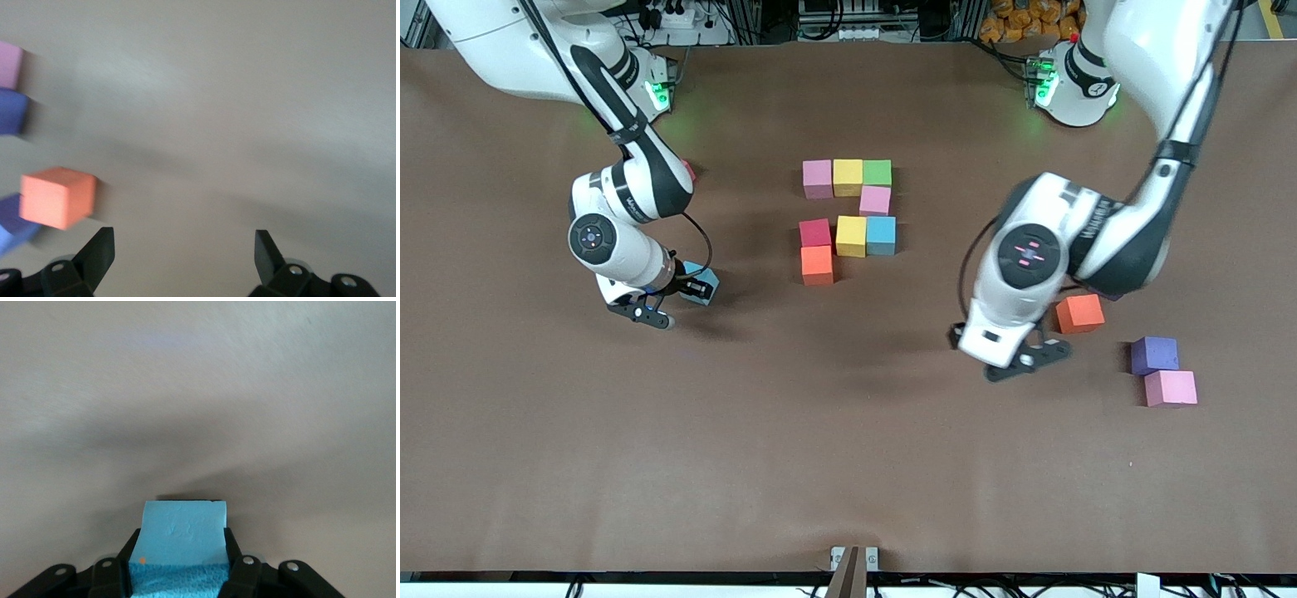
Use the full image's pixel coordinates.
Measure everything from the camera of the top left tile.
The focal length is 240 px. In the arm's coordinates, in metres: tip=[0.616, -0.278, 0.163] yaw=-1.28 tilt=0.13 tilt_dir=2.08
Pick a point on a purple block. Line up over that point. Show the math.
Purple block: at (12, 111)
Spot straight below the gripper: (208, 181)
Gap right in the image: about -0.278 m
Gap up in the image: about 0.102 m
Image right, in the arm's axes = (cos(yaw), sin(yaw)) = (cos(-1.28), sin(-1.28)) = (0.287, -0.958)
Image up, in the arm's axes = (-sin(yaw), cos(yaw)) = (0.958, 0.287)
Move = gap right * image right + gap up * image up = -0.278 * (0.287, -0.958) + 0.102 * (0.958, 0.287) = (0.018, 0.296) m
Goal = tip + move = (0.616, -0.278) + (0.018, 0.296) = (0.634, 0.018) m
Length of the move = sqrt(0.018^2 + 0.296^2) = 0.297 m
Lined up before moving (within 0.02 m)? 0.297 >= 0.02, so no
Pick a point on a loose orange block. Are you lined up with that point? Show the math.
Loose orange block: at (58, 198)
Spot straight below the gripper: (208, 181)
Gap right in the image: about -0.185 m
Gap up in the image: about -0.011 m
Image right, in the arm's axes = (cos(yaw), sin(yaw)) = (cos(-1.28), sin(-1.28)) = (0.287, -0.958)
Image up, in the arm's axes = (-sin(yaw), cos(yaw)) = (0.958, 0.287)
Move = gap right * image right + gap up * image up = -0.185 * (0.287, -0.958) + (-0.011) * (0.958, 0.287) = (-0.064, 0.174) m
Goal = tip + move = (0.616, -0.278) + (-0.064, 0.174) = (0.552, -0.104) m
Length of the move = sqrt((-0.064)^2 + 0.174^2) = 0.185 m
Lined up (within 0.02 m)? 0.185 >= 0.02, so no
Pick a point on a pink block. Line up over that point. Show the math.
Pink block: at (10, 65)
Spot straight below the gripper: (208, 181)
Gap right in the image: about -0.278 m
Gap up in the image: about 0.167 m
Image right, in the arm's axes = (cos(yaw), sin(yaw)) = (cos(-1.28), sin(-1.28)) = (0.287, -0.958)
Image up, in the arm's axes = (-sin(yaw), cos(yaw)) = (0.958, 0.287)
Move = gap right * image right + gap up * image up = -0.278 * (0.287, -0.958) + 0.167 * (0.958, 0.287) = (0.080, 0.314) m
Goal = tip + move = (0.616, -0.278) + (0.080, 0.314) = (0.696, 0.036) m
Length of the move = sqrt(0.080^2 + 0.314^2) = 0.324 m
Lined up before moving (within 0.02 m)? 0.324 >= 0.02, so no
